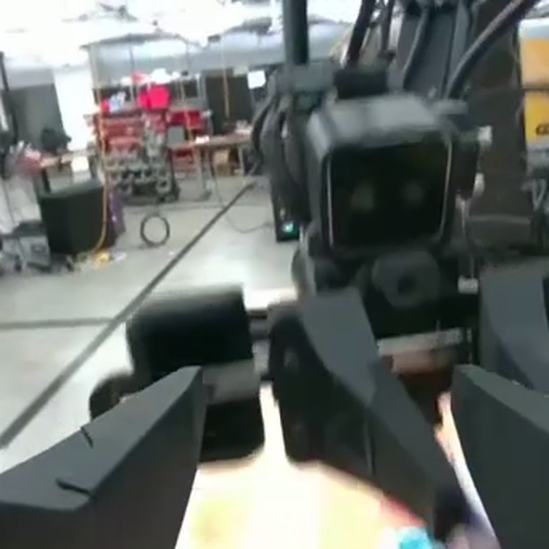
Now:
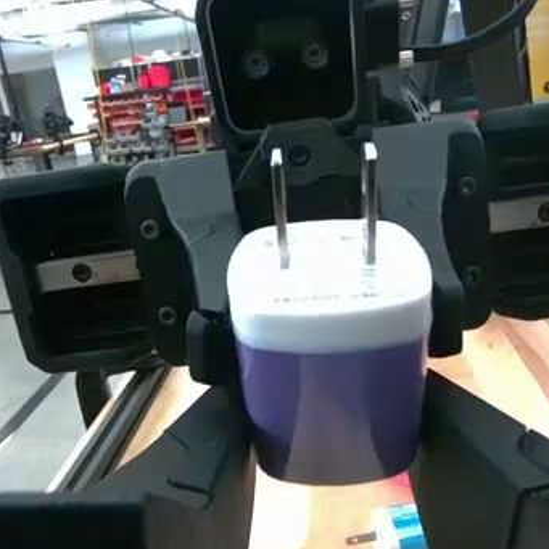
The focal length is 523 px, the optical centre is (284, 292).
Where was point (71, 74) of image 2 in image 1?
[71, 91]
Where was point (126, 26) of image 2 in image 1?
[128, 46]
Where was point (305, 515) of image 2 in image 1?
[315, 539]
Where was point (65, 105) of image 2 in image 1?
[63, 121]
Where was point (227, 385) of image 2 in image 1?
on the gripper
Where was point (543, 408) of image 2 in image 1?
hidden
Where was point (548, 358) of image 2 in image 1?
hidden
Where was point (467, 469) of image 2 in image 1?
on the gripper
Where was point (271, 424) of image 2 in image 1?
moved
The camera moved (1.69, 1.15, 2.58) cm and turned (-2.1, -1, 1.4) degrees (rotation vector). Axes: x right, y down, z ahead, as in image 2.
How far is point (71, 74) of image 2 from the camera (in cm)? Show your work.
In image 1: (71, 91)
Lens distortion: small
Corrected for the turn = (71, 91) rotated by (2.1, 1, -1.4) degrees = (73, 75)
Shift in x = 73 − 71 = 2 px, too small to triangulate
Estimated depth ≈ 436.6 cm
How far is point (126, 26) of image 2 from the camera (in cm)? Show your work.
In image 1: (128, 46)
Lens distortion: small
Corrected for the turn = (128, 46) rotated by (2.1, 1, -1.4) degrees = (129, 27)
Shift in x = 129 − 126 = 3 px, too small to triangulate
Estimated depth ≈ 430.5 cm
